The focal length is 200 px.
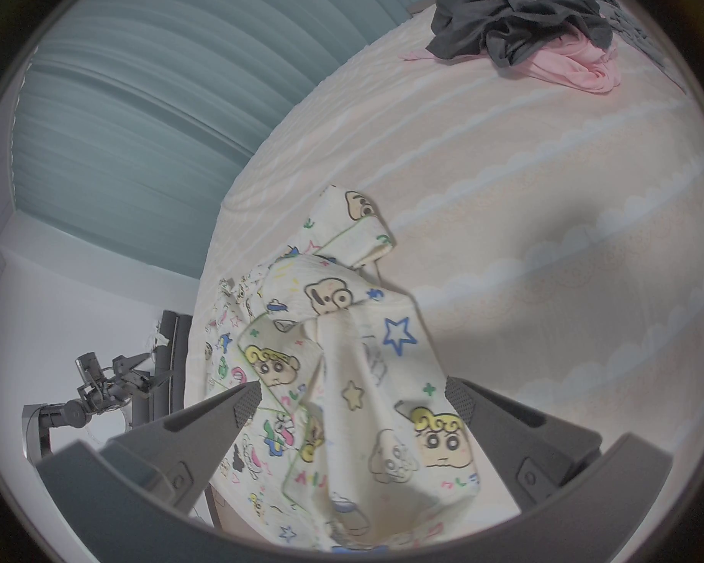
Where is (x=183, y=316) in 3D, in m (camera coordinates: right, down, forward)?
(-1.766, 0.359, 1.652)

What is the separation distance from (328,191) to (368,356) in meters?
0.166

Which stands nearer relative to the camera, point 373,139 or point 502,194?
point 502,194

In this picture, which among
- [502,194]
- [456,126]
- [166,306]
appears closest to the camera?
[502,194]

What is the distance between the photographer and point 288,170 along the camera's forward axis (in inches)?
15.82

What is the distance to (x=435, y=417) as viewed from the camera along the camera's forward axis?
0.105 m

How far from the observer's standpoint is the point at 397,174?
0.623 feet

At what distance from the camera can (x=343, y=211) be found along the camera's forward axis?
7.45 inches

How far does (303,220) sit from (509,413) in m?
0.301

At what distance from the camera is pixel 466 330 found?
11.2cm

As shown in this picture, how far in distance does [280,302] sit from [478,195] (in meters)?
0.183

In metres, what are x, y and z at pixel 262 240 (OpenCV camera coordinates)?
(-0.181, -0.082, 0.373)

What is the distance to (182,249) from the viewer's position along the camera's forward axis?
153.7cm

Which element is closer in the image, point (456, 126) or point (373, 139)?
point (456, 126)

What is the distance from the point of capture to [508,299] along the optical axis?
0.101m

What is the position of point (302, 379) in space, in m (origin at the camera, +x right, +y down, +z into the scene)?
(-0.045, 0.090, 0.167)

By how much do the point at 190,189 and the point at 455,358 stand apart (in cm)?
176.5

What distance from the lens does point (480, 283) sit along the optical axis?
0.115 meters

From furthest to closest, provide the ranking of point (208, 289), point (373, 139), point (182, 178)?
point (182, 178) > point (208, 289) > point (373, 139)

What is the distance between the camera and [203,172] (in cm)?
105.8

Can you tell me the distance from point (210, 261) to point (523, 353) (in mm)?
990

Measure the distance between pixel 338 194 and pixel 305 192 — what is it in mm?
148

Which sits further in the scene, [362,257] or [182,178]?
[182,178]
